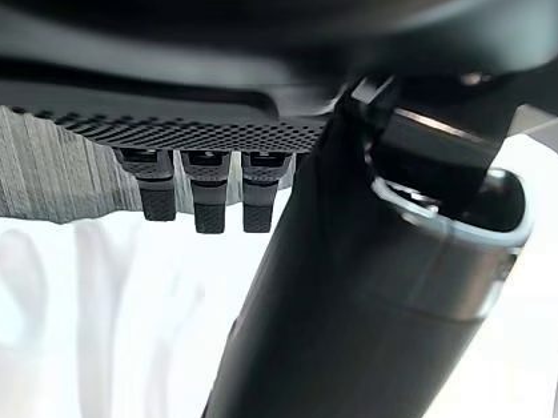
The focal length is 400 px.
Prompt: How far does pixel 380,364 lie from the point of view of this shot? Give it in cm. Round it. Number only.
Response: 8

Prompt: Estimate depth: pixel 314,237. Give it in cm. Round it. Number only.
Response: 8

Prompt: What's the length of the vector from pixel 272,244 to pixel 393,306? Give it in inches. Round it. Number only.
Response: 1

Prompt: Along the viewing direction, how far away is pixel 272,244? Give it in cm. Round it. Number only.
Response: 9

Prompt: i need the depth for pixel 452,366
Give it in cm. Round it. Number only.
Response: 8

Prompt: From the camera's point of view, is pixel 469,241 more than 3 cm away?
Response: Yep.

